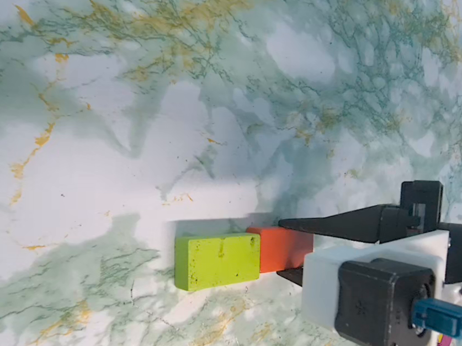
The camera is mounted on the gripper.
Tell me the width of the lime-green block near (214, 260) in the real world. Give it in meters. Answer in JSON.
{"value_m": 0.029}

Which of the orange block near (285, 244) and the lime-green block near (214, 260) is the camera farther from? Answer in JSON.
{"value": "orange block"}

